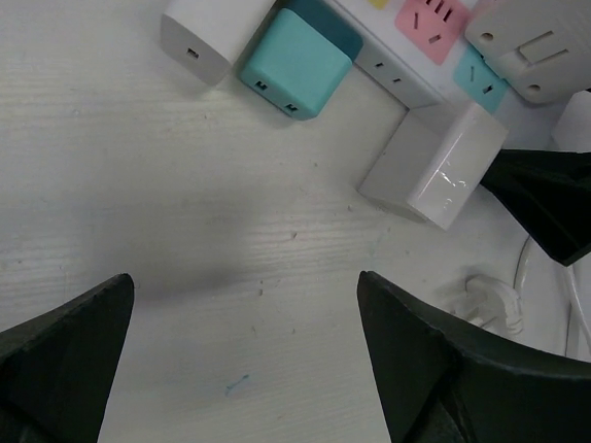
1. The teal plug: which way does the white cube charger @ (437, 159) have to move to get there, right or left?
Left
2. For the teal plug @ (294, 68) to reach the location of the socket @ (431, 23), what distances along the camera's left/right, up/down and forward/back are needed? (in centimeters)
Right by 6.8 cm, then up by 2.8 cm, then forward by 1.4 cm
3. To place the teal plug at the white cube charger, would a person move it down or up in the picture?
Down
